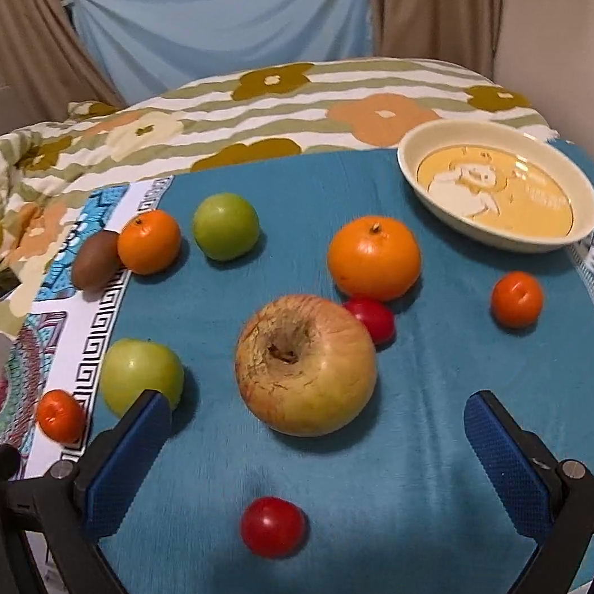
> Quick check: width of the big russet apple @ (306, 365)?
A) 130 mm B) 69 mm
B) 69 mm
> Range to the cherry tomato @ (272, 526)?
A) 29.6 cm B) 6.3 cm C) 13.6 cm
C) 13.6 cm
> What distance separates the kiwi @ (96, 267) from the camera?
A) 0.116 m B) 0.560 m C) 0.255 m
C) 0.255 m
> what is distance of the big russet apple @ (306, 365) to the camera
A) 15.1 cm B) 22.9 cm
A) 15.1 cm
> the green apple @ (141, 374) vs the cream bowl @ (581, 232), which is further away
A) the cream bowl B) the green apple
A) the cream bowl
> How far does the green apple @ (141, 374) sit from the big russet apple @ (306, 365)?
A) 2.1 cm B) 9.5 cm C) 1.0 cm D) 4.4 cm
B) 9.5 cm
